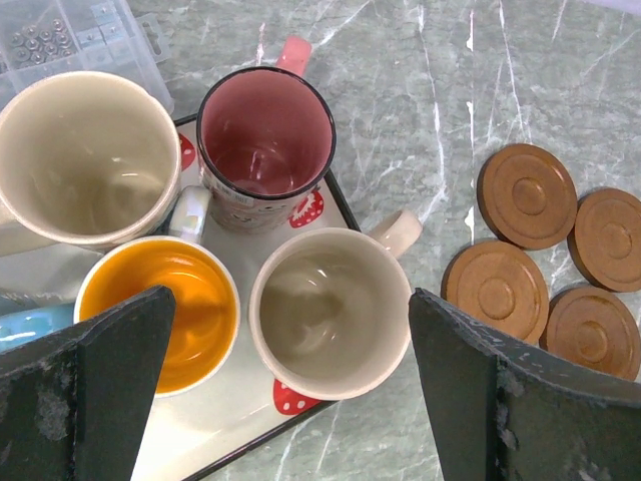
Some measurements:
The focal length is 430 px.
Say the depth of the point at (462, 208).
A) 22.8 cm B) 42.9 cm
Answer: B)
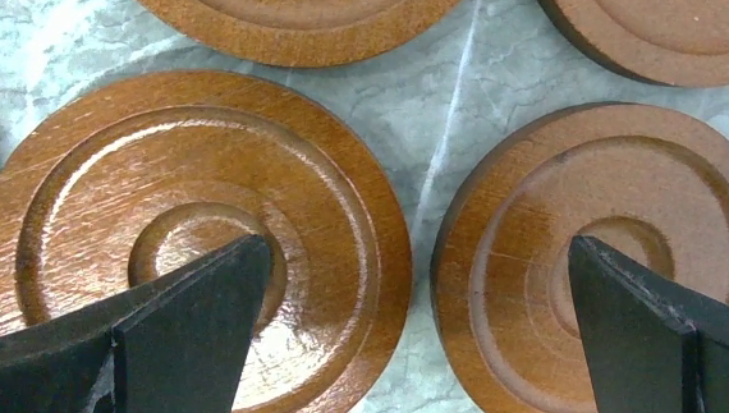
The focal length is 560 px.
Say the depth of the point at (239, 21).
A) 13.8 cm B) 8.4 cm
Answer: A)
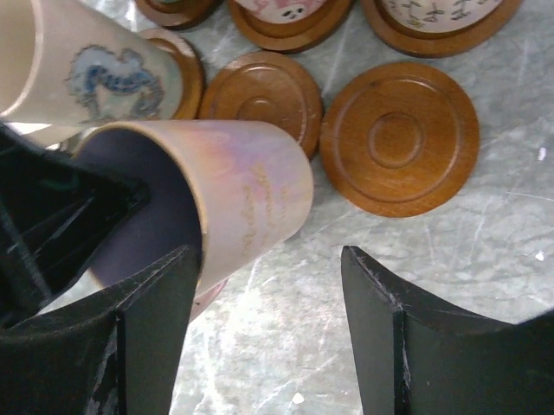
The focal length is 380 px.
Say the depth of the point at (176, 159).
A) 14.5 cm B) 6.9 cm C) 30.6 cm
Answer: A)
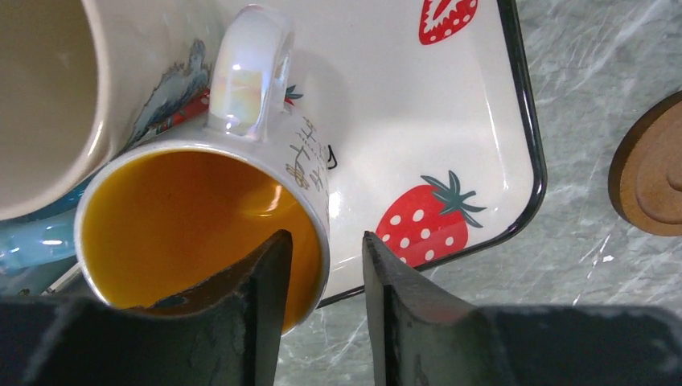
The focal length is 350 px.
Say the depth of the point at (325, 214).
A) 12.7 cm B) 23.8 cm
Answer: A)
